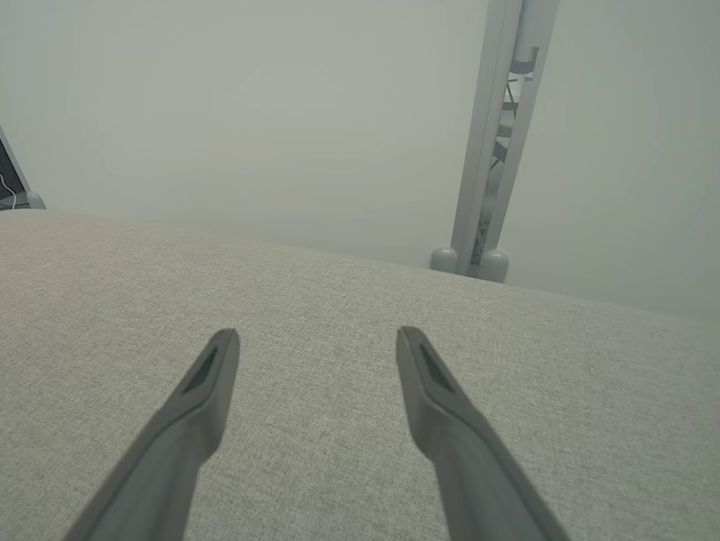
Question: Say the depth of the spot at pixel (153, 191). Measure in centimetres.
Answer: 76.3

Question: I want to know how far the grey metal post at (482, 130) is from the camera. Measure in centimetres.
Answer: 54.8

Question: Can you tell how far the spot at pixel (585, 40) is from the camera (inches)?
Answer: 18.7

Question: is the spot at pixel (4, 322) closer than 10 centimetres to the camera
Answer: no

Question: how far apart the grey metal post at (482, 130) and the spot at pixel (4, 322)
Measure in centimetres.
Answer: 55.7

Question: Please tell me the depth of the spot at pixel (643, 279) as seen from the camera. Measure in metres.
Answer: 0.582

